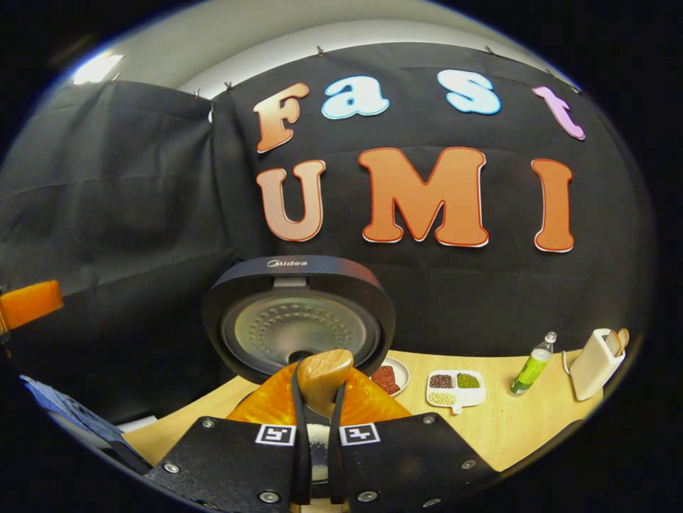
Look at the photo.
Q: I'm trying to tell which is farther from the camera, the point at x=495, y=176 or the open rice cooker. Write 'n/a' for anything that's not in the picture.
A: the point at x=495, y=176
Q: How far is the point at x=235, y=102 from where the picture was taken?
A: 0.802 m
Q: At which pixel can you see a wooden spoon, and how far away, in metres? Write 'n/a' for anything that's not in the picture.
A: x=324, y=374, 0.101 m
